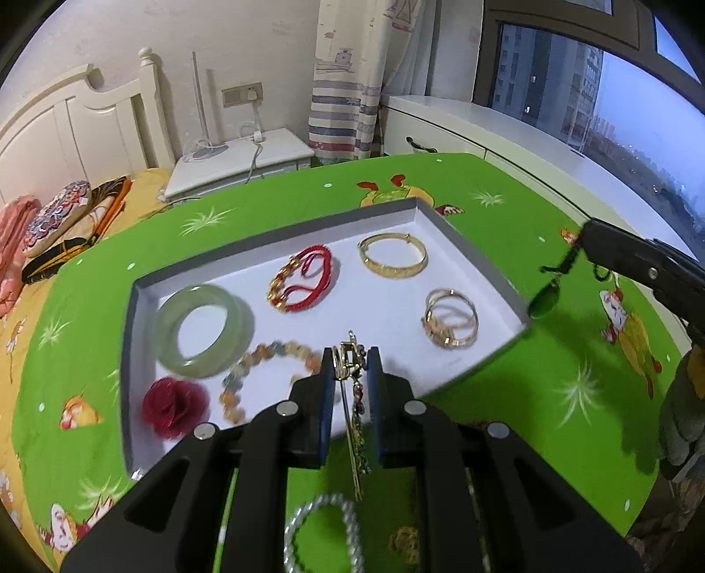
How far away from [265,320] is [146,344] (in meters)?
0.105

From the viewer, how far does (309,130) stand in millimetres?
885

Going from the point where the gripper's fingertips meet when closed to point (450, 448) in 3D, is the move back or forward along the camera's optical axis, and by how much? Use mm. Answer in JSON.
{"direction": "back", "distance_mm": 69}

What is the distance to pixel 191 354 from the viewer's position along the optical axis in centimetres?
17.4

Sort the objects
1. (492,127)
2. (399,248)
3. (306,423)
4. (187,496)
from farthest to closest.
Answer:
(492,127) → (399,248) → (306,423) → (187,496)

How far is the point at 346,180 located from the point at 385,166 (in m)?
0.080

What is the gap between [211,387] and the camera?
15.9cm

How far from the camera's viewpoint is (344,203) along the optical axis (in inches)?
12.21

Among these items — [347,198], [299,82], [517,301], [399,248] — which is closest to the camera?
[517,301]

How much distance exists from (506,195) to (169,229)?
1.583ft

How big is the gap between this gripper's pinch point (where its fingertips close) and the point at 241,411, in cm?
8.3

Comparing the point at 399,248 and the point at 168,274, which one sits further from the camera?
the point at 399,248

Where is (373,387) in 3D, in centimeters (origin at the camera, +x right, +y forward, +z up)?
(0.8, 9.7, -3.6)

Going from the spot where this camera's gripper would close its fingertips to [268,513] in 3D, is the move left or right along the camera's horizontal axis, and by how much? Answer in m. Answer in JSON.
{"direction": "left", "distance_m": 0.018}

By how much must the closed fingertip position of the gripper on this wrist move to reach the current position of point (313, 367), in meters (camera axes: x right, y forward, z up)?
(-0.023, 0.031, -0.013)

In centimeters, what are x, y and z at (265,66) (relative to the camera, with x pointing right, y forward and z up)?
(-36.0, 80.6, 93.4)

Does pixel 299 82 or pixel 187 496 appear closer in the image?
pixel 187 496

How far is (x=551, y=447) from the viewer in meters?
0.129

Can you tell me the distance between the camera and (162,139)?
2.601 ft

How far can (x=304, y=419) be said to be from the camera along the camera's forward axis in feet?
0.256

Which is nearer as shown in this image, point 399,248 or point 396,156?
point 399,248

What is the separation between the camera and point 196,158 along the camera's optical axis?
85.8 cm

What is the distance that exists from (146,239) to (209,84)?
3.180ft

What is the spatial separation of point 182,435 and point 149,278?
13.8 cm

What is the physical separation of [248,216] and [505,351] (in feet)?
0.971

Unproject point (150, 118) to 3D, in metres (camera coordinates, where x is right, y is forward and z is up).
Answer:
(-0.804, 0.696, 0.687)

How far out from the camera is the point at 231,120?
3.031 ft
